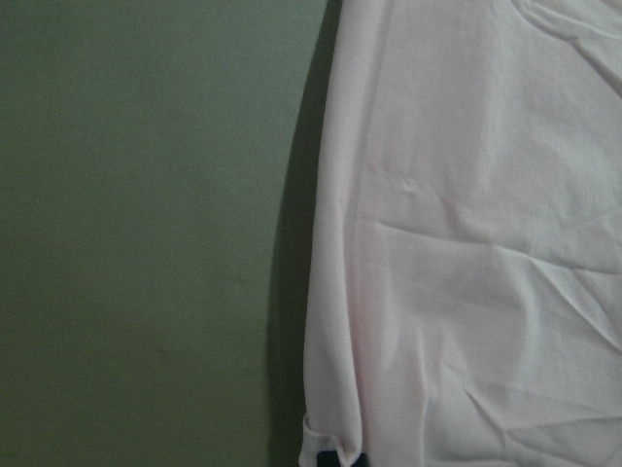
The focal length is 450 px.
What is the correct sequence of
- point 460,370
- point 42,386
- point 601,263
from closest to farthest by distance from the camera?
point 42,386 → point 460,370 → point 601,263

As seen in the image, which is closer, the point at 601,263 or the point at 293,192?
the point at 293,192

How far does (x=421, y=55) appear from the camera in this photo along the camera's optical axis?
20.0cm

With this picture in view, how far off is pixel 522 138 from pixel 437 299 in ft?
0.295

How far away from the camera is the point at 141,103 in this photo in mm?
161

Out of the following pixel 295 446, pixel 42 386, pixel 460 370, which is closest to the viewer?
pixel 42 386

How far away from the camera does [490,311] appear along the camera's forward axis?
0.200 metres

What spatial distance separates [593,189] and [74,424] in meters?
0.249

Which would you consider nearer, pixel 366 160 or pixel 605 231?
pixel 366 160

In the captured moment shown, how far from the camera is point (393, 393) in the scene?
0.175 meters

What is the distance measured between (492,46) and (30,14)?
0.191 meters

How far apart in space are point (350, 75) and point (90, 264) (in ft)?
0.402

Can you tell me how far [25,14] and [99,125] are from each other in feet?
0.144

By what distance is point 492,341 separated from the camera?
199mm

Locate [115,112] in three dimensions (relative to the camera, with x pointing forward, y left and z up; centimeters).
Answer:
(15.8, 6.9, 4.3)

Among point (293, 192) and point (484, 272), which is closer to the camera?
point (293, 192)

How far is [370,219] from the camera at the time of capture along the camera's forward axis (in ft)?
0.606

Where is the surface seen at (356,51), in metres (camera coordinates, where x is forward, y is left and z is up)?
(0.189, -0.019, 0.077)

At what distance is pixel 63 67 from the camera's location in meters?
0.154

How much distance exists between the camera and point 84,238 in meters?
0.152

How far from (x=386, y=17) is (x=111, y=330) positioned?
16.6cm

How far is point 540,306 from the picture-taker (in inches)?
8.25

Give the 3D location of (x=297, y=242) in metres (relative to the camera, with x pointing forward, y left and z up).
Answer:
(0.176, 0.005, -0.003)
